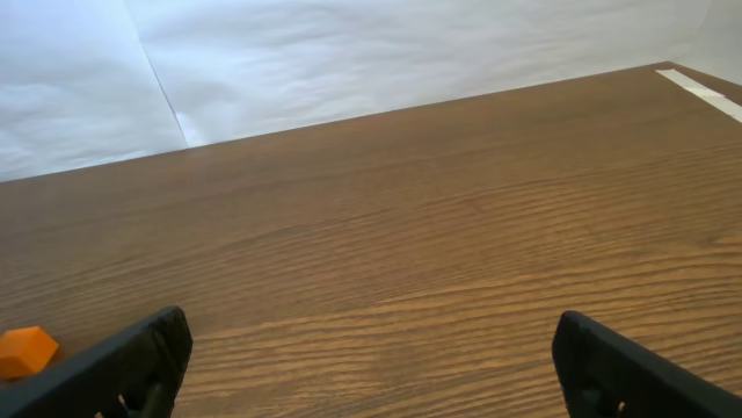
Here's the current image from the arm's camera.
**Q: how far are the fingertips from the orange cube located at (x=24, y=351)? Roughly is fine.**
0.34m

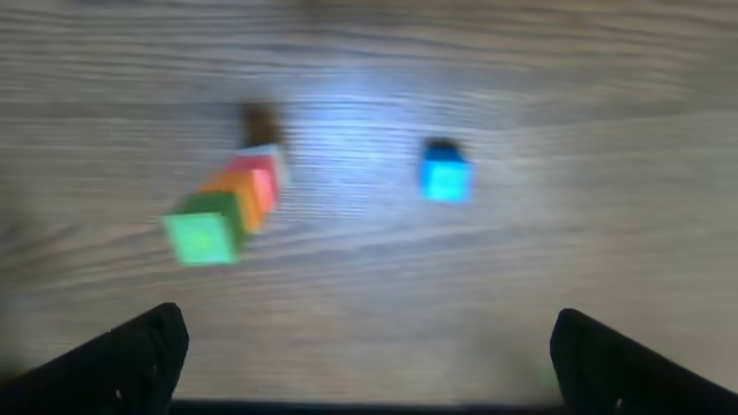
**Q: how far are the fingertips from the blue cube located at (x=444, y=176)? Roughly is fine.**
0.15m

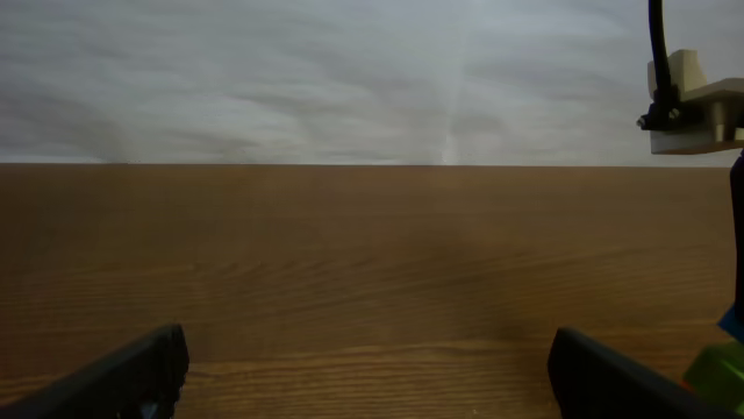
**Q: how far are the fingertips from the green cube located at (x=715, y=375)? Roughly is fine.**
0.25m

